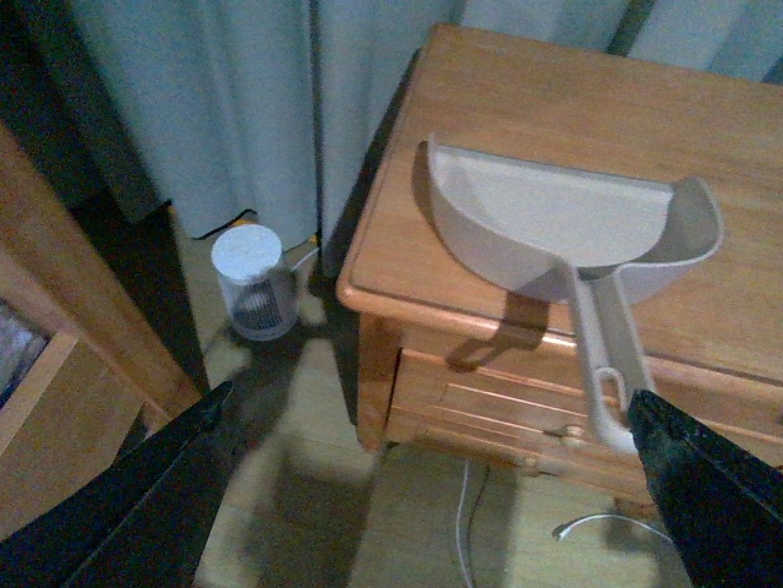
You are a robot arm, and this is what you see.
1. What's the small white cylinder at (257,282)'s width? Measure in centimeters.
approx. 11 centimeters
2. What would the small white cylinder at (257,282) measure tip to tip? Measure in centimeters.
approx. 20 centimeters
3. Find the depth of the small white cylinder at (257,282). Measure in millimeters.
approx. 737 millimeters
